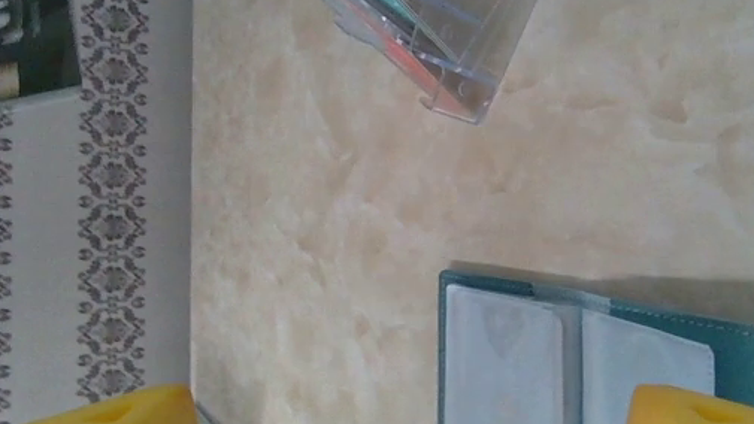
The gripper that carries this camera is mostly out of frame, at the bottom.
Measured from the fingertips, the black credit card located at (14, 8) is 8.8in away.
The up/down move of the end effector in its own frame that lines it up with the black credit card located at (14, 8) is 1.6in up.
